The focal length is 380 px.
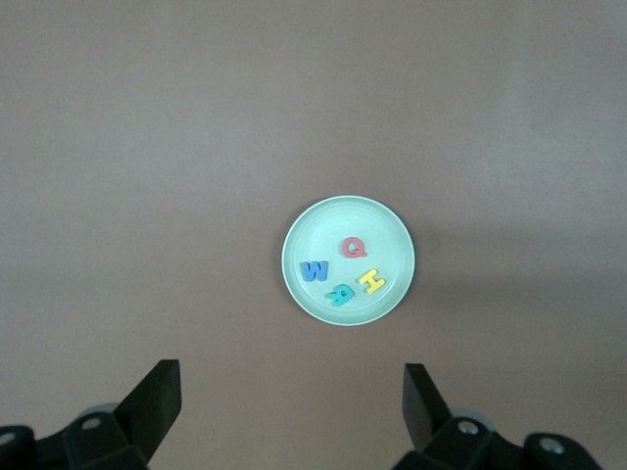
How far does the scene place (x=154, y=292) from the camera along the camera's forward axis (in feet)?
2.006

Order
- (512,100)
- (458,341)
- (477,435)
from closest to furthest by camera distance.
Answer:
(477,435) → (512,100) → (458,341)

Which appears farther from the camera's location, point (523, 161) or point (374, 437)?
point (374, 437)

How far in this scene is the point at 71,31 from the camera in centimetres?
56.3

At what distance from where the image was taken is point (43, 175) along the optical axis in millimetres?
590

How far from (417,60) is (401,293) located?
0.349 m

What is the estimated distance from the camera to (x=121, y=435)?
0.106 meters

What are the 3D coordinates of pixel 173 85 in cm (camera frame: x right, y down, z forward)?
(-21.6, -23.2, 57.0)

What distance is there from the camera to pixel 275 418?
25.02 inches

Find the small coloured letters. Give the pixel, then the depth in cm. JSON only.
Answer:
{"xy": [343, 294], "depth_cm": 59.8}

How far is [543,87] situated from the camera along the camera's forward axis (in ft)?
1.837

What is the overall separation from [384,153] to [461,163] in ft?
0.390

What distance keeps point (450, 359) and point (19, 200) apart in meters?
0.736

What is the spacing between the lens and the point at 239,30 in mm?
558

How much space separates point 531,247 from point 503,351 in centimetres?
17.4

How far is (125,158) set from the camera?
585 mm

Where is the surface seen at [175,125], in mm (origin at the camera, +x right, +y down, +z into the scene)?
(-215, -173, 577)
